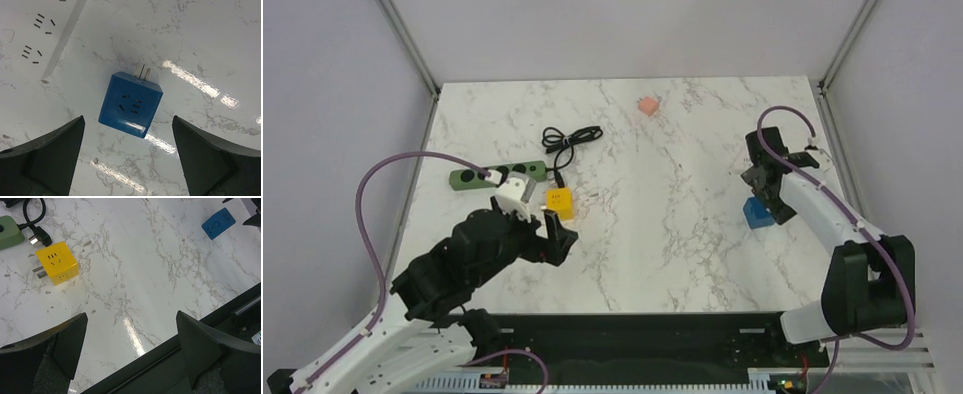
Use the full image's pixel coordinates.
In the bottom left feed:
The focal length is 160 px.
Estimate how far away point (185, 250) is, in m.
0.47
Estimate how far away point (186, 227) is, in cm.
49.6
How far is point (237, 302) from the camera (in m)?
0.50
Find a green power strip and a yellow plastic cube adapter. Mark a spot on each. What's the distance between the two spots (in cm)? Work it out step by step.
Green power strip: pixel (8, 232), depth ≈ 30.8 cm
Yellow plastic cube adapter: pixel (56, 263), depth ≈ 30.1 cm
Gap across the image ≈ 11.5 cm
Depth gap = 30.8 - 30.1 = 0.7 cm
Distance = √(gap across the image² + depth gap²) = √(11.5² + 0.7²) = 11.5 cm
